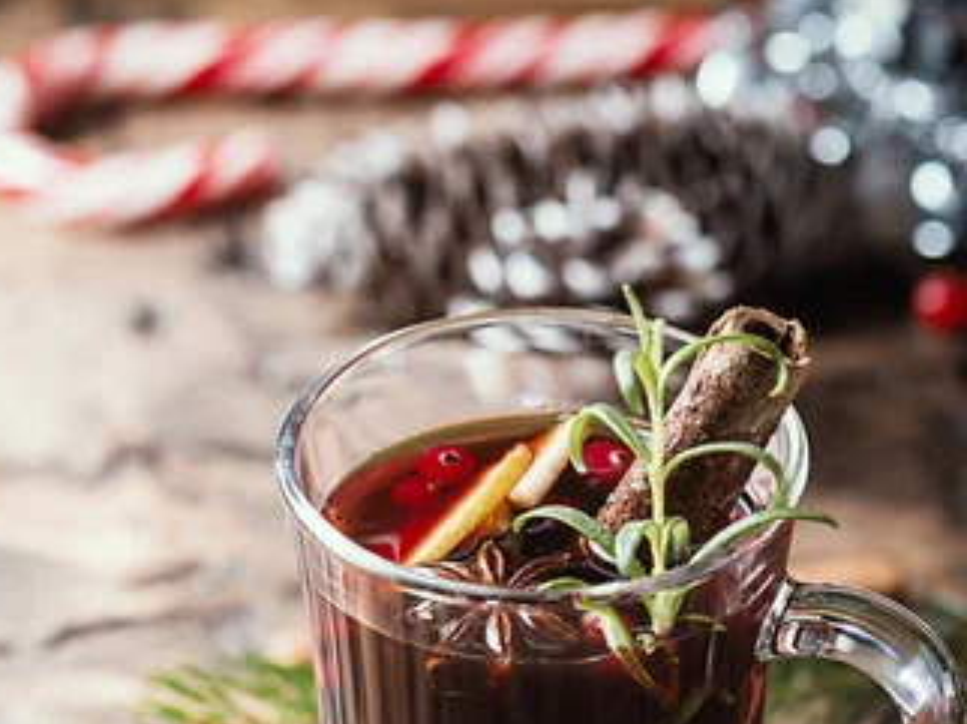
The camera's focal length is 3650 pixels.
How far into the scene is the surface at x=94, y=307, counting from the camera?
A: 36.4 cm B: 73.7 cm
B: 73.7 cm
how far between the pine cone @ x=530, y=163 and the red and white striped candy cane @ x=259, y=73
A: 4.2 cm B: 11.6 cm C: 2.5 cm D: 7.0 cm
B: 11.6 cm
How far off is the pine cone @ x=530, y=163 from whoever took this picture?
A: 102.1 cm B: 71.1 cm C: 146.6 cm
B: 71.1 cm
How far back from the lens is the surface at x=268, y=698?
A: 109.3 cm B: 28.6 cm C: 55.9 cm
C: 55.9 cm
